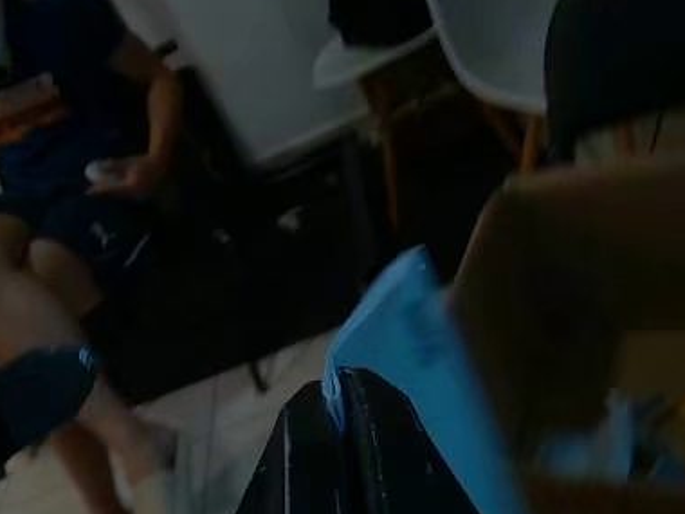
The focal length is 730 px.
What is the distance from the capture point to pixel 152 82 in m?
1.422

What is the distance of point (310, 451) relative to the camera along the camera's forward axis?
0.083 meters

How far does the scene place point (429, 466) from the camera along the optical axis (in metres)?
0.082

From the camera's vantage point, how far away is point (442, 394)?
0.478 ft

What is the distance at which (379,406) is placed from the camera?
0.300 ft

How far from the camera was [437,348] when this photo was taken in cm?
14.7

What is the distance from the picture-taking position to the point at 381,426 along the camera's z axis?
87 millimetres

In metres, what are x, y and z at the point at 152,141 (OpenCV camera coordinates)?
(-0.359, -0.218, 1.361)

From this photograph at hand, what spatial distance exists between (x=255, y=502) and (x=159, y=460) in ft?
3.617

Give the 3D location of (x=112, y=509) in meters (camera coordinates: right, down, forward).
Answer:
(-0.390, 0.428, 1.194)

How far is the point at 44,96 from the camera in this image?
1305mm

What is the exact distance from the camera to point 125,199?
1296 millimetres

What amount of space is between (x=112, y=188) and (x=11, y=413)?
109.7cm

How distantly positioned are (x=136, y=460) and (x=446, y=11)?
90.6 centimetres

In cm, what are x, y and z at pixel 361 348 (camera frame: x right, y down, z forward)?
(0.3, 1.7, 13.5)
